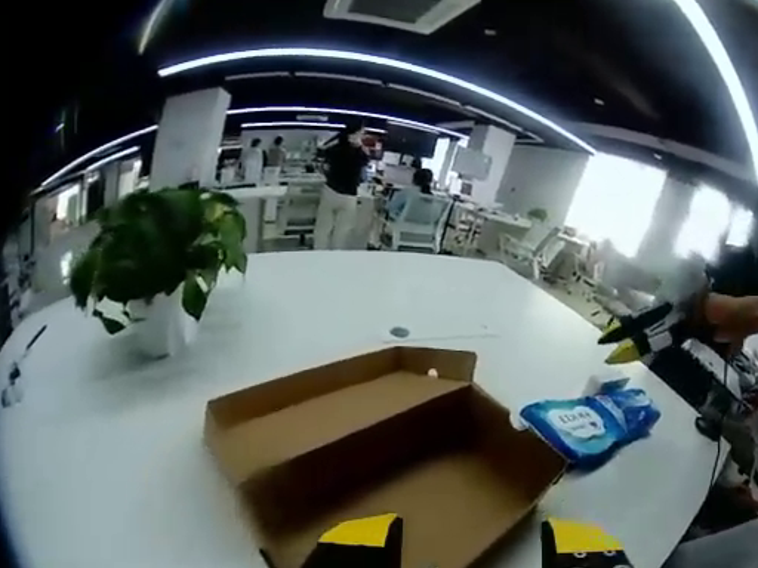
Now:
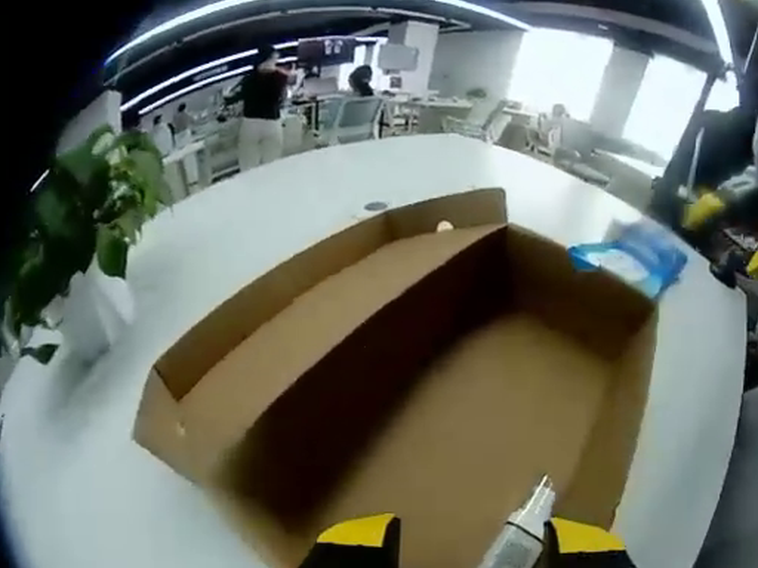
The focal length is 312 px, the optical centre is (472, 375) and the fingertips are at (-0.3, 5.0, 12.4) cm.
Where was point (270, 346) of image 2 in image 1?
[293, 422]
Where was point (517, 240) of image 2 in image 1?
[476, 398]
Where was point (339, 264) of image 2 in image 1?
[358, 378]
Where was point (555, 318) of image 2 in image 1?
[497, 462]
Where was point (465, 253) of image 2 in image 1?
[438, 400]
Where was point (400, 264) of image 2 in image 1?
[397, 392]
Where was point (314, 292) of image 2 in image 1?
[334, 395]
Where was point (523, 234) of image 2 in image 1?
[481, 394]
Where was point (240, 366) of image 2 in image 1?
[270, 426]
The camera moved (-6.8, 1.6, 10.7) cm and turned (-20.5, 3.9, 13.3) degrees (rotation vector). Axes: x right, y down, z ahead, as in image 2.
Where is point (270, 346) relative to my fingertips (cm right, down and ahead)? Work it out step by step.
In image 1: (293, 422)
Lens distortion: too large to triangulate
Depth by eye ≈ 18.0 cm
Right of the camera ≈ -13.9 cm
Down from the camera ≈ -2.0 cm
From the fingertips = (right, down, depth) - fingertips = (-13.9, -2.0, 18.0) - (-0.3, 5.0, 12.4) = (-13.6, -7.0, 5.6) cm
Is that point where the fingertips would close? no
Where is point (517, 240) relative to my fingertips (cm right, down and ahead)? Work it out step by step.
In image 1: (476, 398)
Lens distortion: small
Without the rotation = (476, 398) rotated by (20.5, -3.9, -13.3) degrees = (446, 286)
Parallax in x = 446 - 517 = -71 px
Pixels from centre = 446 - 472 = -26 px
Depth = (focal length * move right - pixels from centre * move ahead) / parallax = (312 * (-6.8) - (-26) * 10.7) / (-71) = (-2121.6 - (-278.2)) / (-71) = -1843.4 / (-71) = 26.0 cm
Right of the camera ≈ 4.0 cm
Down from the camera ≈ -12.2 cm
From the fingertips = (right, down, depth) - fingertips = (4.0, -12.2, 26.0) - (-0.3, 5.0, 12.4) = (4.3, -17.2, 13.6) cm
Is that point where the fingertips would close? no
